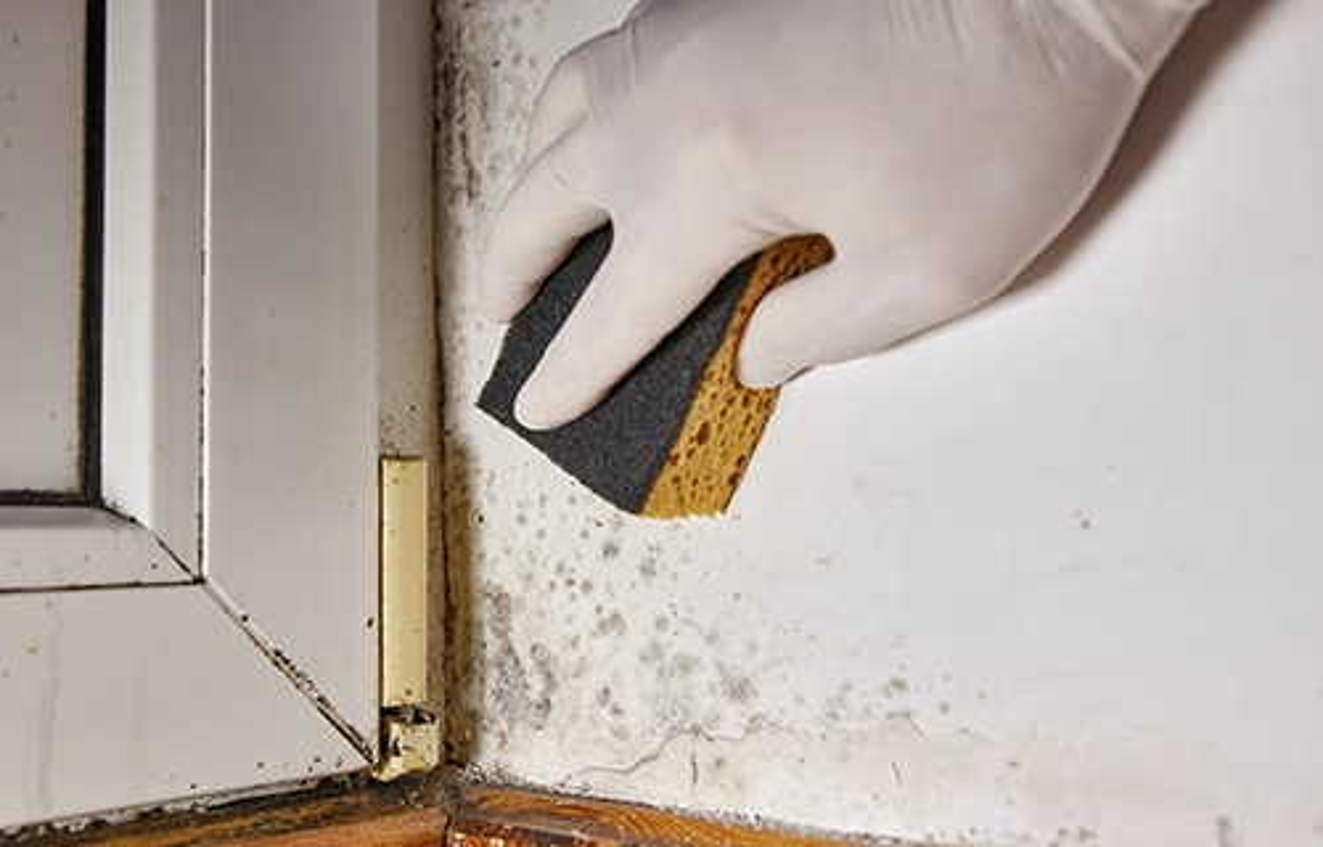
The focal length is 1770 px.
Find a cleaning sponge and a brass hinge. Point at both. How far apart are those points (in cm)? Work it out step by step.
Cleaning sponge: pixel (662, 398), depth: about 44.4 cm
Brass hinge: pixel (406, 623), depth: about 52.7 cm
Gap in the image plane: about 10.1 cm
Depth gap = 52.7 - 44.4 = 8.3 cm
Distance = sqrt(gap in the image plane^2 + depth gap^2) = sqrt(10.1^2 + 8.3^2) = 13.1 cm
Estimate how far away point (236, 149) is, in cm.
49.8
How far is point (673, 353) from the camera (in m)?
0.444
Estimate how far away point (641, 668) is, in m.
0.495
